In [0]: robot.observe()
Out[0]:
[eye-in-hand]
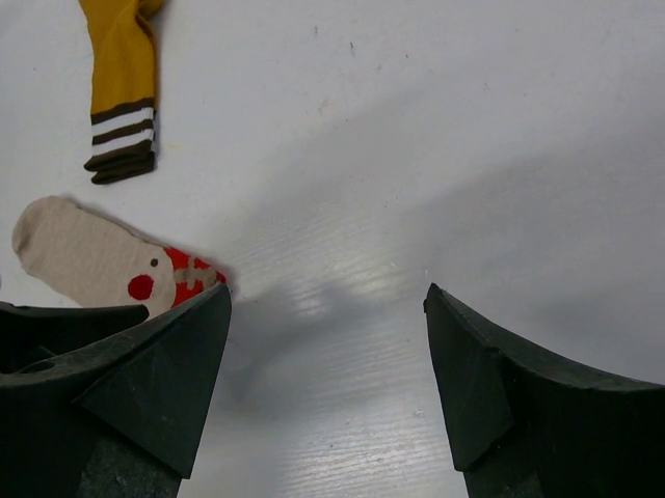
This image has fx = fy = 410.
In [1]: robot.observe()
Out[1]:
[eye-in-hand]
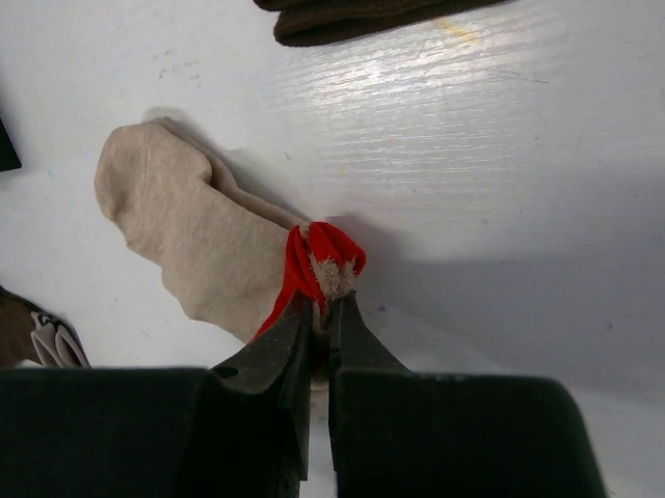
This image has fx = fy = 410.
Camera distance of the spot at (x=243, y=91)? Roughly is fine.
6 in
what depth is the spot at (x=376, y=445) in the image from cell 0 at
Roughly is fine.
10 in
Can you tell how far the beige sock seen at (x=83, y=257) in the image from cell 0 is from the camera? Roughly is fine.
14 in
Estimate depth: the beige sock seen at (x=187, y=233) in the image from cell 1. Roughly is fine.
7 in
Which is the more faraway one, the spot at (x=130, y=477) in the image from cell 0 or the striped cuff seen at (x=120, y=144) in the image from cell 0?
the striped cuff seen at (x=120, y=144) in the image from cell 0
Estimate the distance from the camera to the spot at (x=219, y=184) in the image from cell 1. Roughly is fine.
7 in
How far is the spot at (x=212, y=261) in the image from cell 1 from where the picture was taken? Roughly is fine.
7 in
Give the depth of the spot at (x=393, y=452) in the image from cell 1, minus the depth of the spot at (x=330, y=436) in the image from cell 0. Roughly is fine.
-9 in
